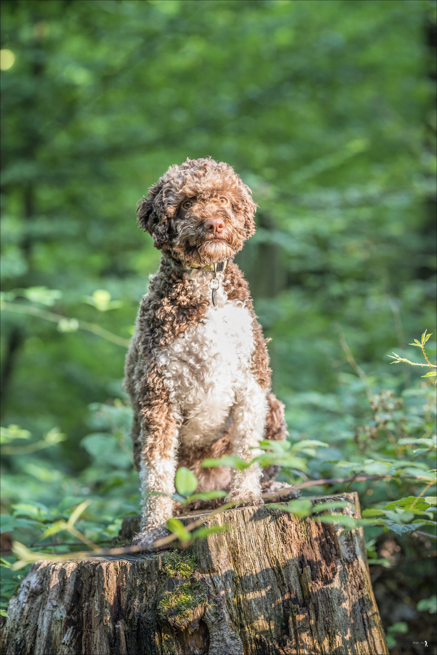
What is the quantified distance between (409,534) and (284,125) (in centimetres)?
993

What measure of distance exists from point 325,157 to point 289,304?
8.44ft

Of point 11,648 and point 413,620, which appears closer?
point 11,648

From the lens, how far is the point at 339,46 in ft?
28.3

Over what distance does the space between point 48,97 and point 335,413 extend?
665 centimetres

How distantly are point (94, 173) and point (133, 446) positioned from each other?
6.32 m

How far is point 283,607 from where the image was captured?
2.52m

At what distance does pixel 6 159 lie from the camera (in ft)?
28.5

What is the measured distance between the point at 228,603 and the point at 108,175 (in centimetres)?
759

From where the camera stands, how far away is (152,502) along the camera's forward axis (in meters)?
2.90

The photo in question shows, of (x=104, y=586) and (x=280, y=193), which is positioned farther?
(x=280, y=193)

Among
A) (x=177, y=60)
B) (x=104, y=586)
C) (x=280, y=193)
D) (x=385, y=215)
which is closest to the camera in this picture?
(x=104, y=586)

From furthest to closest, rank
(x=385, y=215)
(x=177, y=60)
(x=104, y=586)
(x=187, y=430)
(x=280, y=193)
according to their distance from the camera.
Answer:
(x=385, y=215)
(x=177, y=60)
(x=280, y=193)
(x=187, y=430)
(x=104, y=586)

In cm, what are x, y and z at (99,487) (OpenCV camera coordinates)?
(-143, 192, 629)

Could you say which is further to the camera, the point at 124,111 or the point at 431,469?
the point at 124,111

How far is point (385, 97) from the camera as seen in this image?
12.6 metres

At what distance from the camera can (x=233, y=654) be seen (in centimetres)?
241

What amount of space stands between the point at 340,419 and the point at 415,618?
162 cm

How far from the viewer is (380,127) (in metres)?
11.9

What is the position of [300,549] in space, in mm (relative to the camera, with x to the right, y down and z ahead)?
(407, 1108, 2604)

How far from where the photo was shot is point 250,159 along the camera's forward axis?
10125 millimetres

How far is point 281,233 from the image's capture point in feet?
26.4

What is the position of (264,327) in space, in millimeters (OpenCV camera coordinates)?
(795, 5, 8953)
